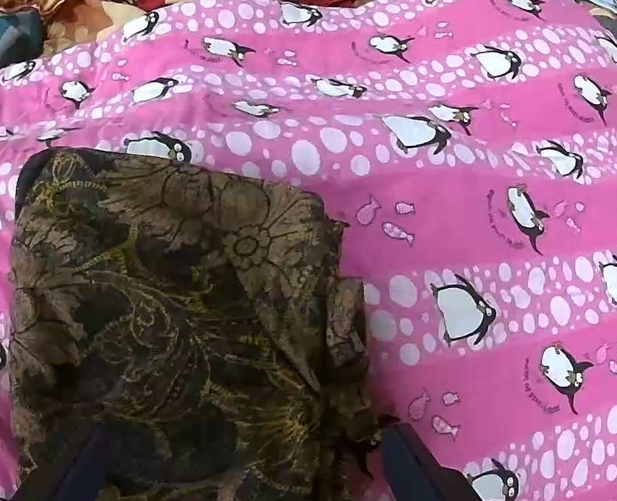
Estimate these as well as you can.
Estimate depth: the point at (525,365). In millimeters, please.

271

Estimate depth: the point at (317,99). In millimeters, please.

369

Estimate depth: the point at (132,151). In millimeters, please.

273

